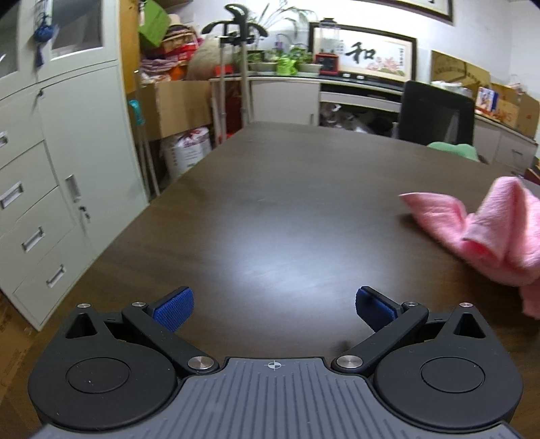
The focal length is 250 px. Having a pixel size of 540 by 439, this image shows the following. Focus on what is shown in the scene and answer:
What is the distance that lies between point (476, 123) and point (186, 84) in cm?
176.6

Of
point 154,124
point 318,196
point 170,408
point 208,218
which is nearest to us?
point 170,408

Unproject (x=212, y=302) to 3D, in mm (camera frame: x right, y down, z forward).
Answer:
(-45, 52, 169)

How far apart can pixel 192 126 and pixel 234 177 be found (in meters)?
1.321

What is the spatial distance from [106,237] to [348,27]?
80.29 inches

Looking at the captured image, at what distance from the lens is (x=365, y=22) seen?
1.315m

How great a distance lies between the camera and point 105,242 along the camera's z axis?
0.891m

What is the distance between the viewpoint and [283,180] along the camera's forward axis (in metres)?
0.314

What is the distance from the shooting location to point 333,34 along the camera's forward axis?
1.301 m

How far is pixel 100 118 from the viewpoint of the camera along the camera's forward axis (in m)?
0.720

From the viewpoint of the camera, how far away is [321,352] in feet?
0.458

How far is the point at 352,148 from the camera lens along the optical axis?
16.72 inches

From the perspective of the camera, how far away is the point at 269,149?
404mm

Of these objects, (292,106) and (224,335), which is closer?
(224,335)

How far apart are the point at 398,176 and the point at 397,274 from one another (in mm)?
203

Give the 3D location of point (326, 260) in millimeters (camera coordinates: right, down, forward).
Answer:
(41, 26, 204)

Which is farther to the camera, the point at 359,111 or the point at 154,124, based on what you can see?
the point at 359,111

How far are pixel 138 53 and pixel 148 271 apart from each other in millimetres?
1685

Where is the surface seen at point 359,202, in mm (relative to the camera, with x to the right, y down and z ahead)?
(95, -30, 276)

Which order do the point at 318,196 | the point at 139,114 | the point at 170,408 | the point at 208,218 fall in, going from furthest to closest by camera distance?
the point at 139,114, the point at 318,196, the point at 208,218, the point at 170,408

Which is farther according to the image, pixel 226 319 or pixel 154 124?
pixel 154 124

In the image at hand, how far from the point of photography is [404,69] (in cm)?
143.0

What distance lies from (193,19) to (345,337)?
7.959ft
